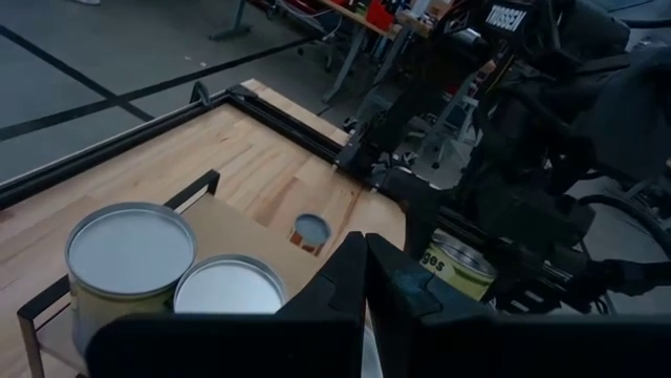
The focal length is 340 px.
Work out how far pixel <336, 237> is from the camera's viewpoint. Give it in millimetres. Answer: Roughly 647 mm
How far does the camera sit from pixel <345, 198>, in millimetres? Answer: Roughly 750 mm
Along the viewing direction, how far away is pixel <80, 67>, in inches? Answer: Roughly 85.2 in
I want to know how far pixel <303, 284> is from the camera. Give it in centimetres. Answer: Roughly 36.3 cm
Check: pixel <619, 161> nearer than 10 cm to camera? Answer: No
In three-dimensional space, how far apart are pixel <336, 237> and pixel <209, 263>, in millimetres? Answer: Roughly 457 mm
